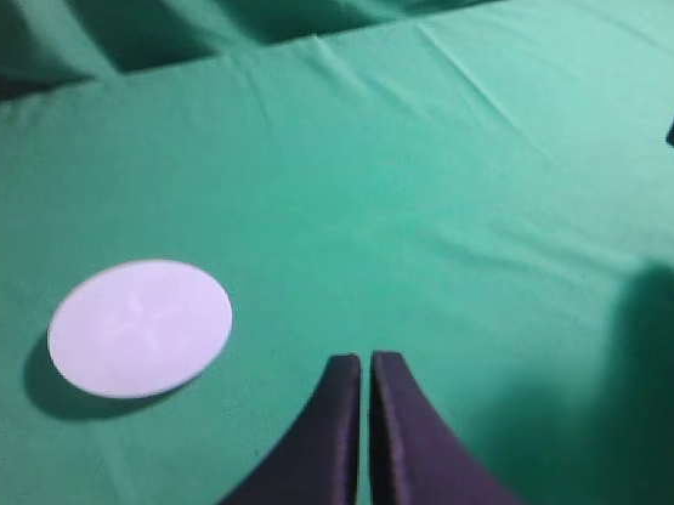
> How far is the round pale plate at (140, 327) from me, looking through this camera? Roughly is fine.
Approximately 42 centimeters.
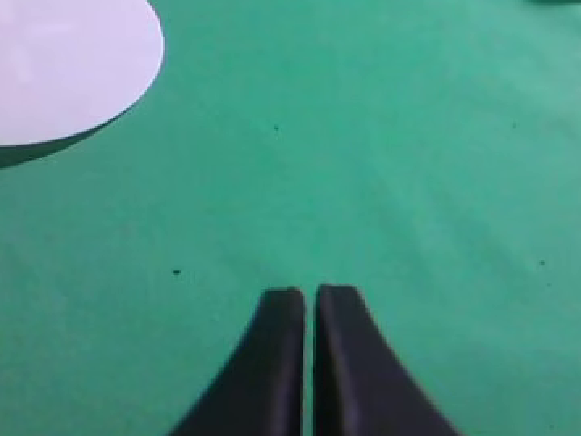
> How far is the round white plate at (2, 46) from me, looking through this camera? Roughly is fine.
Approximately 31 centimeters.
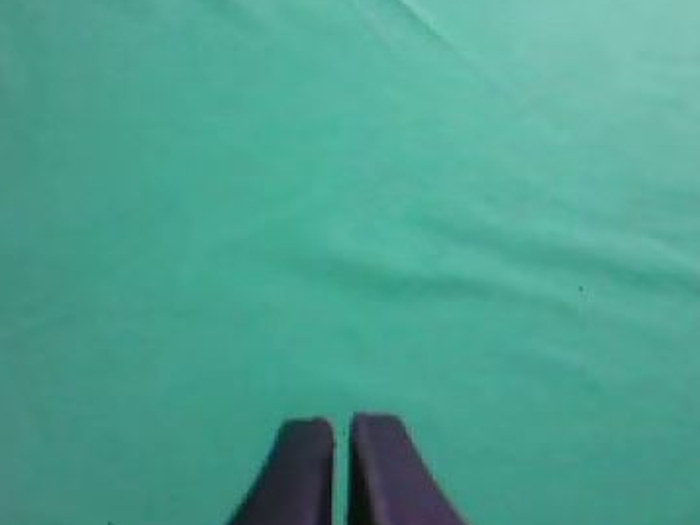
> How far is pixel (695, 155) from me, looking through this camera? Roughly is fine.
Approximately 46 centimeters.
